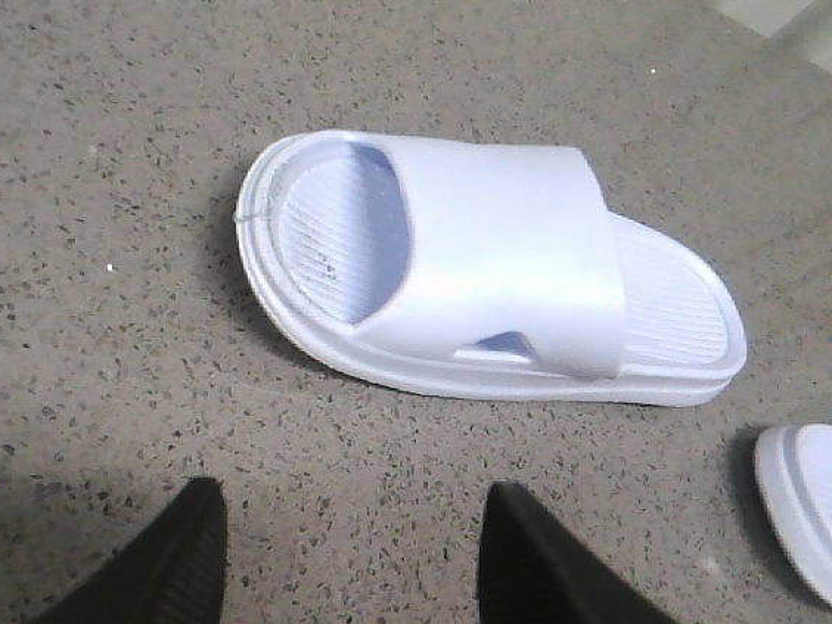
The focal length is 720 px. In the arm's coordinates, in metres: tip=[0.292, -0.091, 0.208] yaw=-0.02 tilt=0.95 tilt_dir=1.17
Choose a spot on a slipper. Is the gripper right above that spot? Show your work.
Slipper: pixel (430, 266)
Spot straight below the gripper: (177, 600)
Offset right in the image ~ 0.051 m
Offset up in the image ~ 0.095 m
Image right, in the arm's axes = (cos(yaw), sin(yaw)) = (cos(-0.02), sin(-0.02)) = (1.000, -0.020)
Image up, in the arm's axes = (-sin(yaw), cos(yaw)) = (0.020, 1.000)
Move = offset right * image right + offset up * image up = 0.051 * (1.000, -0.020) + 0.095 * (0.020, 1.000) = (0.053, 0.094) m
Target = tip + move = (0.292, -0.091) + (0.053, 0.094) = (0.345, 0.003) m
Length of the move = sqrt(0.053**2 + 0.094**2) = 0.108 m
Lined up (within 0.02 m)? 0.108 >= 0.02, so no
